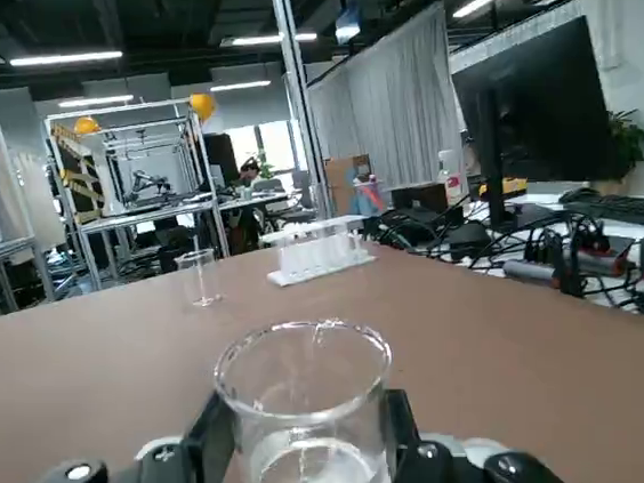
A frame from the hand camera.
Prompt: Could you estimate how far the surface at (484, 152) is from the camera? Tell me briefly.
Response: About 1103 millimeters from the camera.

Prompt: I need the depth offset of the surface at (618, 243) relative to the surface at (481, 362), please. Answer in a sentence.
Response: That's about 199 millimeters.

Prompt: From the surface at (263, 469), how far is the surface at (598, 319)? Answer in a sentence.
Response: It comes to 490 millimeters.

